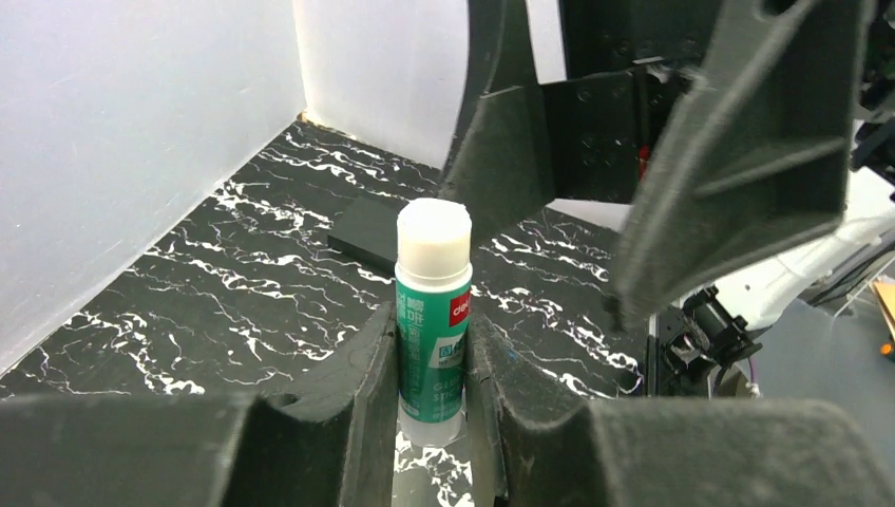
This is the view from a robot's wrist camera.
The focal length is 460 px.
Depth check: which is nearer the camera, the glue stick or the dark block at (362, 237)?
the glue stick
The glue stick: how wide?
about 0.7 in
